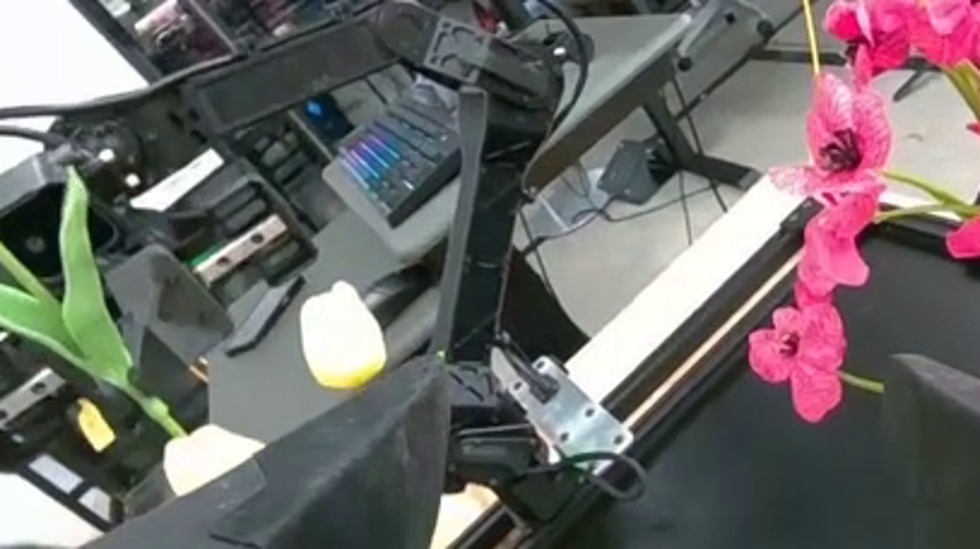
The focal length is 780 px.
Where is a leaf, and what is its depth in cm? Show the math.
Location: (90, 319)
Opposite edges: (62, 209), (107, 379)
Size in the image = √((107 - 62)² + (379 - 209)²) = 176 px
True size ≈ 7.3 cm
Distance from the camera = focal length · true size / size in the image = 780 · 7.3 / 176 = 32.4 cm
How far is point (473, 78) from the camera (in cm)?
49.8
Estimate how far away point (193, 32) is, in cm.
295.3
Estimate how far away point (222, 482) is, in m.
0.069
